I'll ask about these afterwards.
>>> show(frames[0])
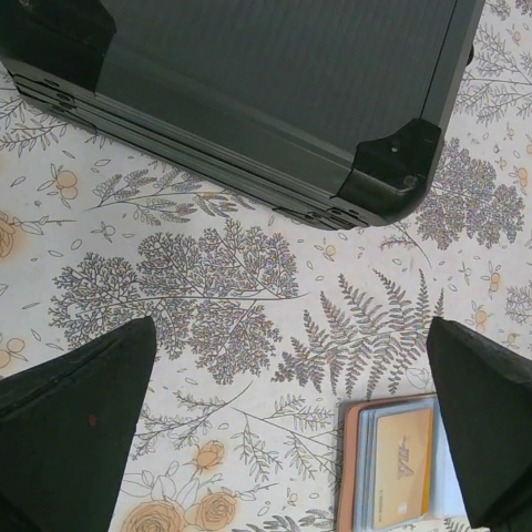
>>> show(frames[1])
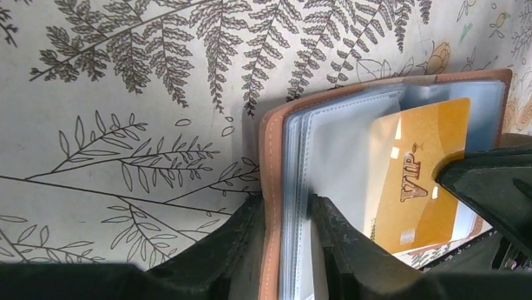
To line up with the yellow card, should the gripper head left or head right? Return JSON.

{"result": "right"}

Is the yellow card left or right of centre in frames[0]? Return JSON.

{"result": "right"}

